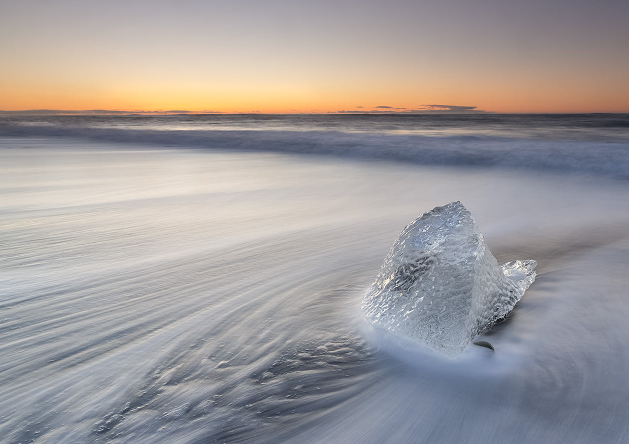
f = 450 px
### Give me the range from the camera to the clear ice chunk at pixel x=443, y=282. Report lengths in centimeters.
It's roughly 160.0 centimeters from the lens.

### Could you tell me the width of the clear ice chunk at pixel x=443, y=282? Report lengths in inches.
About 25.6 inches, judging by the image.

